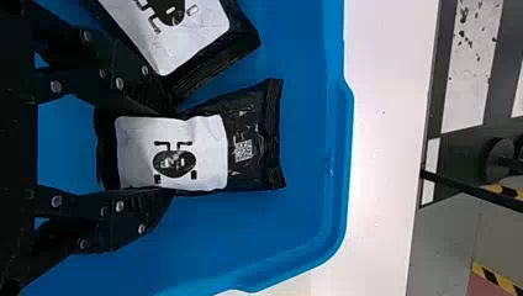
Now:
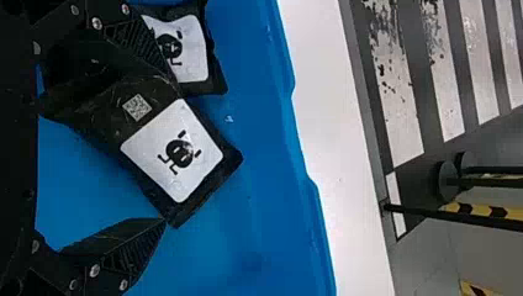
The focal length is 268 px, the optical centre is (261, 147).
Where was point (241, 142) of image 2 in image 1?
[264, 24]
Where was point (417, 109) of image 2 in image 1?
[492, 72]
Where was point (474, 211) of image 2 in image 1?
[518, 197]
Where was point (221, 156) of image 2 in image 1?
[230, 26]
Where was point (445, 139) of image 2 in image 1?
[514, 115]
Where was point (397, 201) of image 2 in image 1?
[433, 169]
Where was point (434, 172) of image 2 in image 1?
[487, 147]
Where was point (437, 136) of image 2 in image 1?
[505, 109]
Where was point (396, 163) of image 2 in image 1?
[445, 129]
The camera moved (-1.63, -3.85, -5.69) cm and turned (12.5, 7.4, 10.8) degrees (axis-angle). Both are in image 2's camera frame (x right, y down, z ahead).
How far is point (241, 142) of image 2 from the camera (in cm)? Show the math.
Same point in image 1: (264, 24)
Lens distortion: small
Corrected for the turn = (264, 24) rotated by (-12.5, -7.4, -10.8) degrees = (214, 93)
Parallax in y = 93 - 142 = -49 px
Pixels from centre = 93 - 147 = -54 px
Depth = (focal length * move down - pixels from centre * move ahead) / parallax = (268 * (-3.85) - (-54) * (-5.69)) / (-49) = (-1031.8 - 307.26) / (-49) = -1339.06 / (-49) = 27.3 cm
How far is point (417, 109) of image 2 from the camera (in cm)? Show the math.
Same point in image 1: (492, 72)
Lens distortion: small
Corrected for the turn = (492, 72) rotated by (-12.5, -7.4, -10.8) degrees = (419, 103)
Parallax in y = 103 - 109 = -6 px, too small to triangulate
Estimated depth ≈ 191.1 cm
